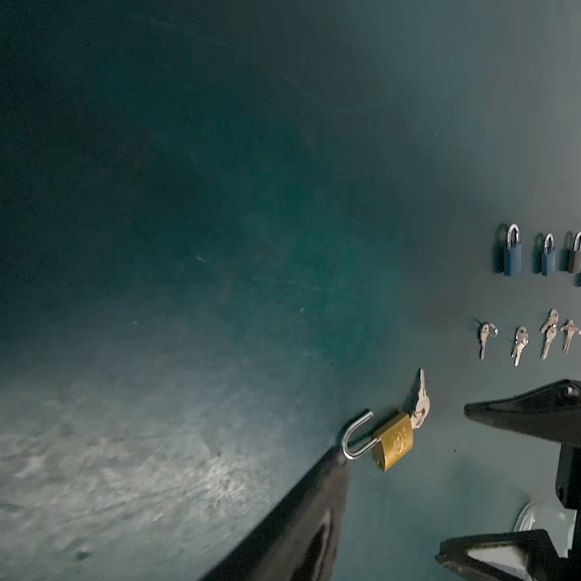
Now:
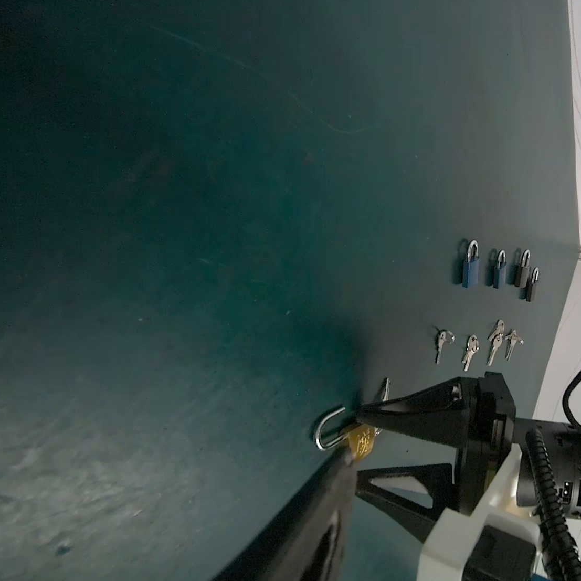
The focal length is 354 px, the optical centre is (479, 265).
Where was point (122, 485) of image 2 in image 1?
[137, 490]
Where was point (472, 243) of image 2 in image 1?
[512, 227]
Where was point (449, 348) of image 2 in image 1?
[494, 342]
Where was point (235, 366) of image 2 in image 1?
[248, 367]
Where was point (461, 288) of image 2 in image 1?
[503, 277]
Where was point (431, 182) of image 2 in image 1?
[457, 162]
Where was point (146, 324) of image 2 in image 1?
[142, 326]
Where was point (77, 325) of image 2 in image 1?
[66, 330]
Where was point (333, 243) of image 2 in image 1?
[347, 234]
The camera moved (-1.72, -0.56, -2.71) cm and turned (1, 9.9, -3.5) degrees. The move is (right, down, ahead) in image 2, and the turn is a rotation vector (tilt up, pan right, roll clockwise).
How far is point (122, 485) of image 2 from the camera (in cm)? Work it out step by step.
Same point in image 1: (137, 490)
Lens distortion: small, but non-square pixels can throw off triangulation
Depth ≈ 13.0 cm
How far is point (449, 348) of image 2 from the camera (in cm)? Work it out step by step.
Same point in image 1: (494, 342)
Lens distortion: small
With the camera's turn undone = (494, 342) rotated by (-1, -9.9, 3.5) degrees = (428, 348)
Shift in x = 428 - 449 = -21 px
Pixels from centre = 428 - 479 = -51 px
Depth = (focal length * move right - pixels from centre * move ahead) / shift = (354 * (-1.72) - (-51) * (-2.71)) / (-21) = (-608.88 - 138.21) / (-21) = -747.09 / (-21) = 35.6 cm
